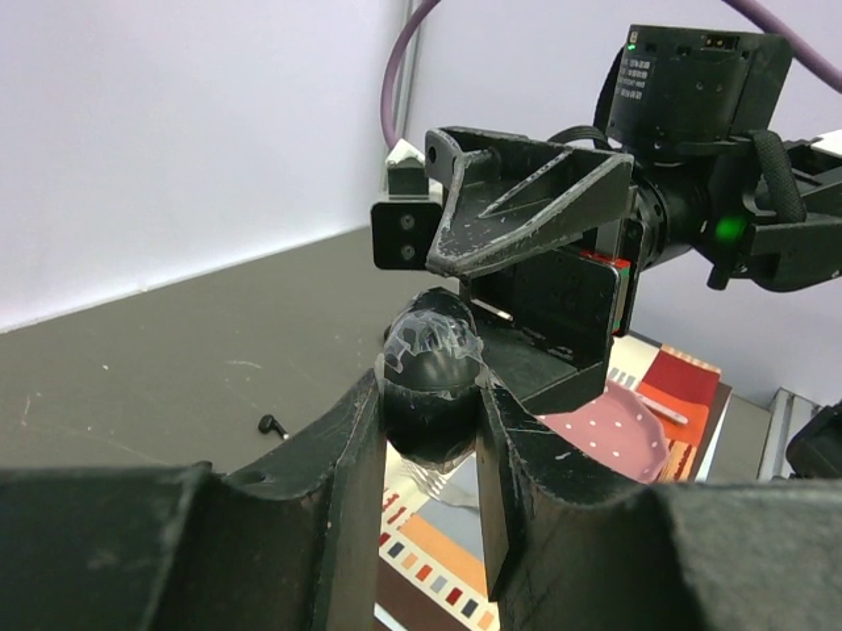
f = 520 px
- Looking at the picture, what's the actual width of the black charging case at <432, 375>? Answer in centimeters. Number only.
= 2
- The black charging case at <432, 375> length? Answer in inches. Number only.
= 2
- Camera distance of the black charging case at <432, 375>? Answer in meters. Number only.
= 0.11
